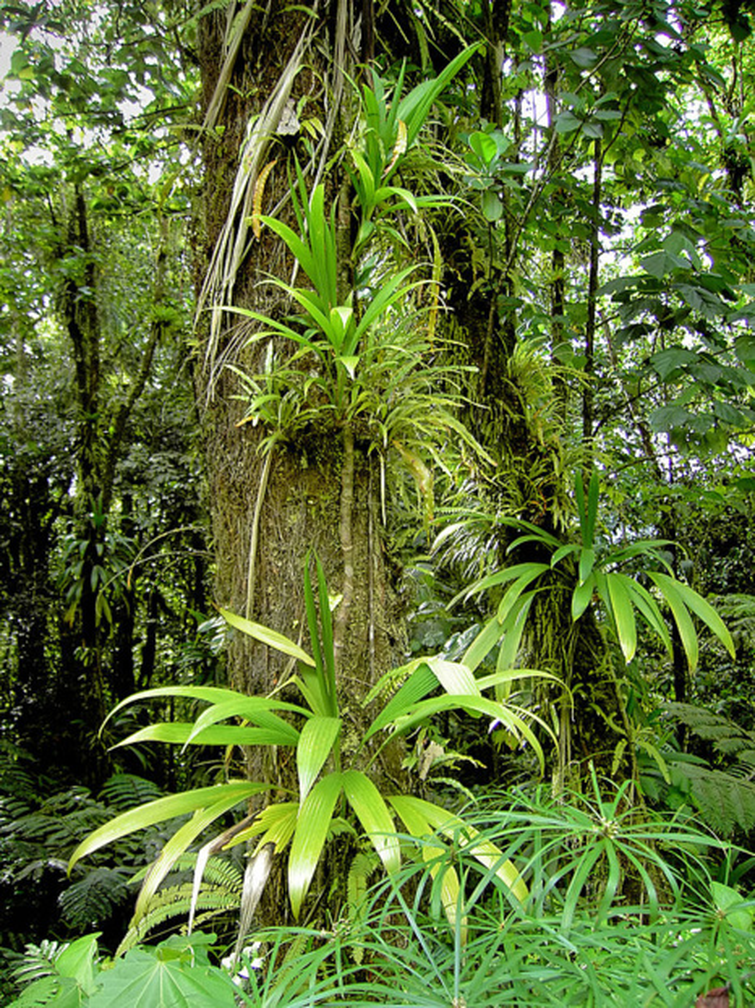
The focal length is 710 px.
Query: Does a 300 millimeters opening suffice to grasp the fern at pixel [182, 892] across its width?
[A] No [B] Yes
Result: B
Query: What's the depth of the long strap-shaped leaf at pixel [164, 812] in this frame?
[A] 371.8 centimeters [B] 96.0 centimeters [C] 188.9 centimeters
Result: C
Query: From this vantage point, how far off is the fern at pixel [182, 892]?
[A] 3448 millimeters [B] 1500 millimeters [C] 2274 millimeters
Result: C
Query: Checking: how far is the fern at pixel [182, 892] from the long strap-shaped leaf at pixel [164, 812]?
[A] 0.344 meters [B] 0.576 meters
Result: B
